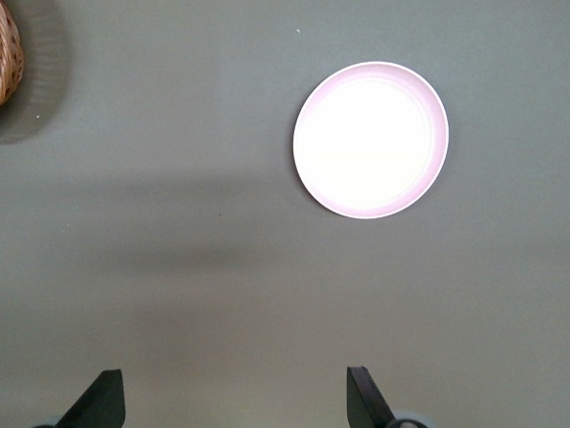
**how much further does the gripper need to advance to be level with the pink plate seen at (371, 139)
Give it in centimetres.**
35.0

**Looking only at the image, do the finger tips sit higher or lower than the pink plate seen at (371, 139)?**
lower

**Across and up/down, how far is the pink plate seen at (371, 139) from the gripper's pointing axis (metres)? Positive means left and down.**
[-0.159, -0.147]

